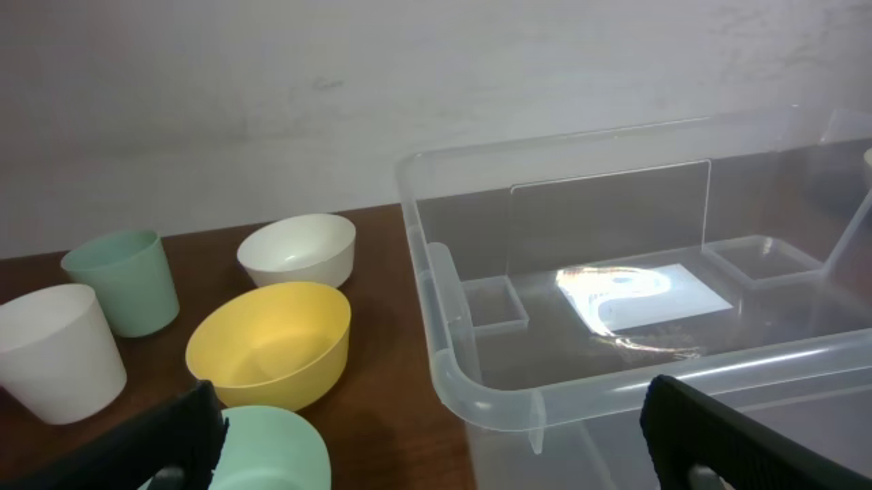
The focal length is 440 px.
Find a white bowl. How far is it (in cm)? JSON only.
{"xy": [297, 249], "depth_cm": 49.9}
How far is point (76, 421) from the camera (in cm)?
32.8
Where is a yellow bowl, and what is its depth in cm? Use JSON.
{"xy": [267, 346], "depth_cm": 37.3}
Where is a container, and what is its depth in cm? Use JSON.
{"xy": [61, 368], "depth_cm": 30.3}
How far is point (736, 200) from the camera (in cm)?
43.0
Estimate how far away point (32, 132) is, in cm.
53.3
